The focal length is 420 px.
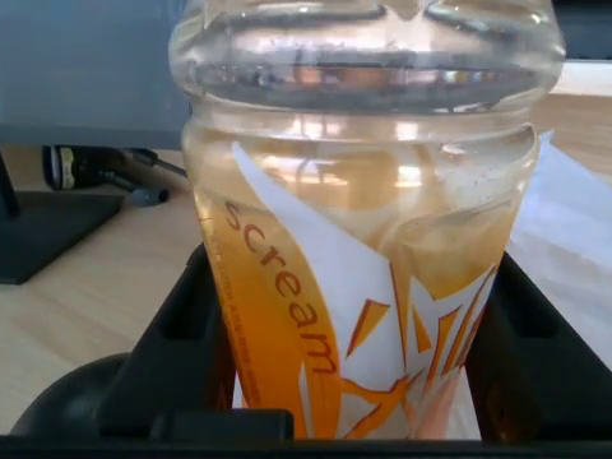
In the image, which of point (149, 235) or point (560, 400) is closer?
point (560, 400)

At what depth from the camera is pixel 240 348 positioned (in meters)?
0.083

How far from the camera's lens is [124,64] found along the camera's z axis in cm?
32.4

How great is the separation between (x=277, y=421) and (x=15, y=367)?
0.921 ft

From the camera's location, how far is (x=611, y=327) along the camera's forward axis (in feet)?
0.610

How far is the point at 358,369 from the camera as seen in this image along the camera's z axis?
76 millimetres

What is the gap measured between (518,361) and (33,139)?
0.388 metres

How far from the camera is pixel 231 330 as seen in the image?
0.272 ft

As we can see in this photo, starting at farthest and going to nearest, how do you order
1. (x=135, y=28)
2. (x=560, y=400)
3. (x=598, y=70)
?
(x=135, y=28)
(x=598, y=70)
(x=560, y=400)

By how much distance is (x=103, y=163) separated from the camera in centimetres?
51.7

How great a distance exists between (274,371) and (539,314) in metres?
0.055

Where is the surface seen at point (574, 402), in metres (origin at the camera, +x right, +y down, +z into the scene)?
(0.043, 0.028, 0.065)

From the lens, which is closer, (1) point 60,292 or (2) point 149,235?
(1) point 60,292

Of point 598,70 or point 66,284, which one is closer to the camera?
point 598,70

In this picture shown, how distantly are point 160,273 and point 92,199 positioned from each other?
0.561 ft

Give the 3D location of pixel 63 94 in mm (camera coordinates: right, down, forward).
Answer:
(-193, -107, 334)

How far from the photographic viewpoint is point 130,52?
12.67 inches

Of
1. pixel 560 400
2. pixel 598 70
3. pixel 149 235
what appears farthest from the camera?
pixel 149 235

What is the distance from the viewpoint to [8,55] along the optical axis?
0.333 metres

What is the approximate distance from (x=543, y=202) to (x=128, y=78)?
304mm

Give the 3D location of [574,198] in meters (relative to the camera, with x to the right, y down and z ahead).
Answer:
(0.104, -0.012, 0.158)

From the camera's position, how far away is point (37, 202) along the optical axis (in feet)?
1.541
